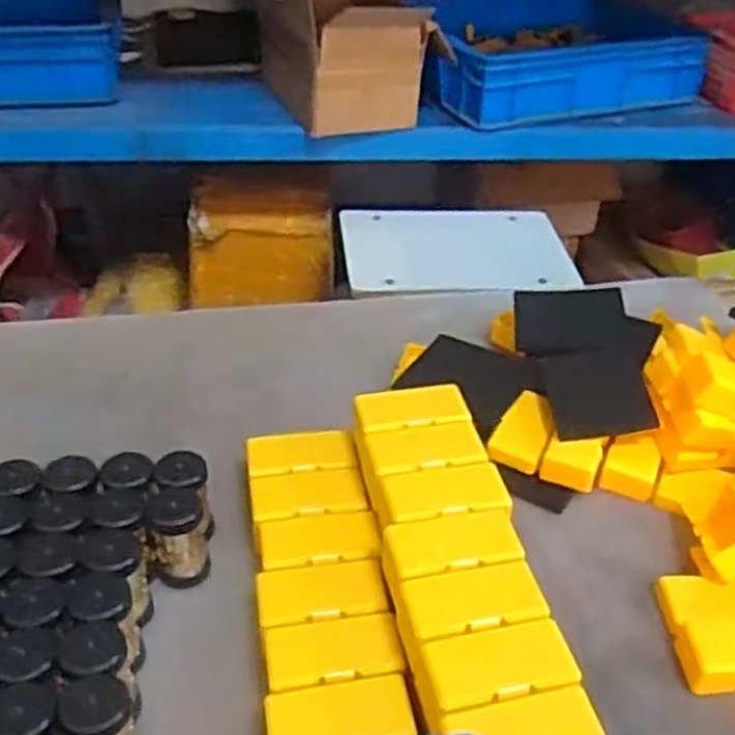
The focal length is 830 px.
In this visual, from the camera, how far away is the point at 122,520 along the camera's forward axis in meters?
0.53

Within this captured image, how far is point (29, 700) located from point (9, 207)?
142.1 centimetres

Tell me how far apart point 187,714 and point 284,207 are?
1.07m

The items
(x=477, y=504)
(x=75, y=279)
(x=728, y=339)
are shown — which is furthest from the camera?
(x=75, y=279)

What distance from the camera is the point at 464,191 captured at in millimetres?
1836

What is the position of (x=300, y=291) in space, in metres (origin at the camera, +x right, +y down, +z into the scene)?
(-0.115, -0.131, 1.484)

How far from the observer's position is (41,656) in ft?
1.48

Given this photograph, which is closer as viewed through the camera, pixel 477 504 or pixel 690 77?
pixel 477 504

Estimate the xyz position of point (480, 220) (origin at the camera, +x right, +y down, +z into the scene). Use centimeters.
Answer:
(18.2, -23.1, 133.5)

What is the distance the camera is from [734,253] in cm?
170.3

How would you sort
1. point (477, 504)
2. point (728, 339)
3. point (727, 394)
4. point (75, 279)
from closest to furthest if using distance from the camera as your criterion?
point (477, 504), point (727, 394), point (728, 339), point (75, 279)

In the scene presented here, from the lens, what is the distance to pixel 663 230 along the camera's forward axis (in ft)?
5.75

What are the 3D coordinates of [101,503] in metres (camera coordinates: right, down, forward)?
(-0.171, 0.089, 0.541)

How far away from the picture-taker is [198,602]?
0.56 meters

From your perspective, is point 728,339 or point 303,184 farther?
point 303,184

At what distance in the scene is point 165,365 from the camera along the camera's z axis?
741mm

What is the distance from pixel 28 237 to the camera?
1.69 metres

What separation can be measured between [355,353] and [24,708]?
41.7cm

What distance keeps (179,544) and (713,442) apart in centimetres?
41.6

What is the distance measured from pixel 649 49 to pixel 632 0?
14.0cm

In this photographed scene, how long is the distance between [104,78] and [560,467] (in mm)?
1052

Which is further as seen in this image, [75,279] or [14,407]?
[75,279]

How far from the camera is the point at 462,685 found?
0.42 m
